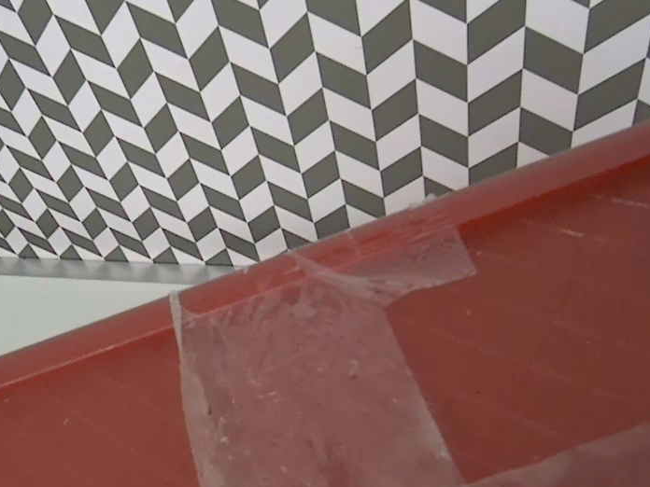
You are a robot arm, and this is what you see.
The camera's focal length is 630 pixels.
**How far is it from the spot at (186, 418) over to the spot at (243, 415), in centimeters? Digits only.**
1.1

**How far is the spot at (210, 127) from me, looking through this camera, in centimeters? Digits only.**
46.5

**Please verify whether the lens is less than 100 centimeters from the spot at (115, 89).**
yes

